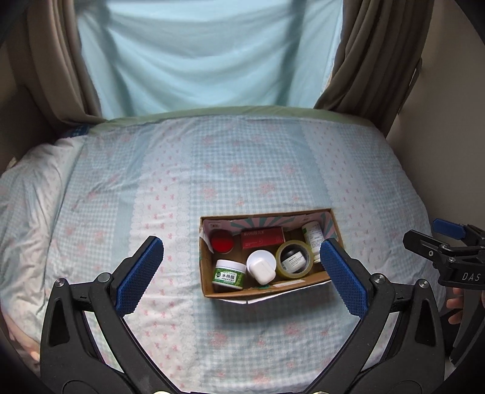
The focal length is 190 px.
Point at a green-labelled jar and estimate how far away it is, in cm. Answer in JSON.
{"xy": [229, 274], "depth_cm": 35.7}
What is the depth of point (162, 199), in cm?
51.8
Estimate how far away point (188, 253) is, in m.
0.44
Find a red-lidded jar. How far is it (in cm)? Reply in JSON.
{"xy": [222, 241], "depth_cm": 42.8}
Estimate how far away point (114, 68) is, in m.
0.67
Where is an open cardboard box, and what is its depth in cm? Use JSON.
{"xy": [209, 288], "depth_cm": 34.5}
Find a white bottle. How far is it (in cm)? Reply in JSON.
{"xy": [313, 235], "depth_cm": 43.8}
